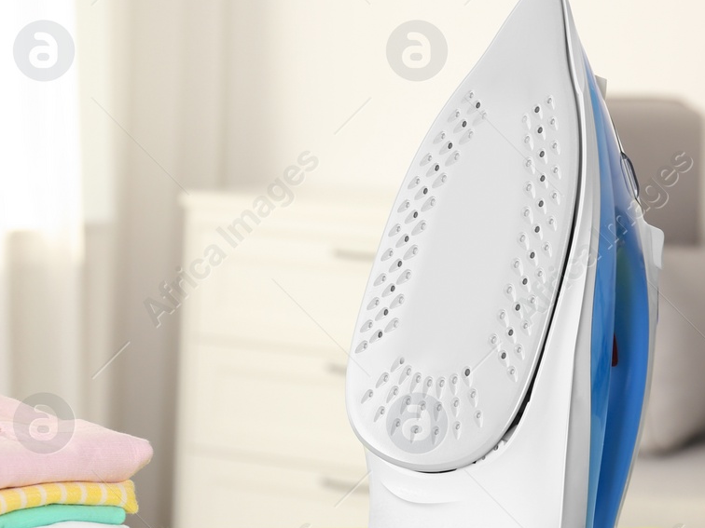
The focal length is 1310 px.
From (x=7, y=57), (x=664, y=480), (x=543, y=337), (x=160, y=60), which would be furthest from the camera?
(x=160, y=60)

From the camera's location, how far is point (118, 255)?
2.83m

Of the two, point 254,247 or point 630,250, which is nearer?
point 630,250

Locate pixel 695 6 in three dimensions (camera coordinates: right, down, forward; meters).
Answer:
(0.67, -0.51, 2.63)

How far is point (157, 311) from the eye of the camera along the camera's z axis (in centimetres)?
290

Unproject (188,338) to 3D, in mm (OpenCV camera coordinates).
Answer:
(-324, 148, 2582)

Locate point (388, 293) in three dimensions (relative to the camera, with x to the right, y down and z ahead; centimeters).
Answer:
(2, 2, 74)

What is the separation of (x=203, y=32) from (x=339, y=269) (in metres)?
0.84

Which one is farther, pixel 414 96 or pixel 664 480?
pixel 414 96

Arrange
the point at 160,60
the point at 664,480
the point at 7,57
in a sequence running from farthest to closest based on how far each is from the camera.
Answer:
the point at 160,60
the point at 7,57
the point at 664,480

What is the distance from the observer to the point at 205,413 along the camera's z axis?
2.57 m

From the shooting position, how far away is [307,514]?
2.48 metres

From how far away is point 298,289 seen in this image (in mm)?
2469

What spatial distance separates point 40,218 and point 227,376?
1.56ft

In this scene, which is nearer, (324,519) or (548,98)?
(548,98)

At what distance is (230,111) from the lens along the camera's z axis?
3091 millimetres

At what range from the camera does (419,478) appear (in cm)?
73

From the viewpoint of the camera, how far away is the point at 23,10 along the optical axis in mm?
2422

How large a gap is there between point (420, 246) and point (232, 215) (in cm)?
181

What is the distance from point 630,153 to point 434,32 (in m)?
0.72

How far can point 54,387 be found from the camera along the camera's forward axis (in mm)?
2542

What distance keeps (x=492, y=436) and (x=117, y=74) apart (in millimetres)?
2153

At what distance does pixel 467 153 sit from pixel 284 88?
2328 millimetres
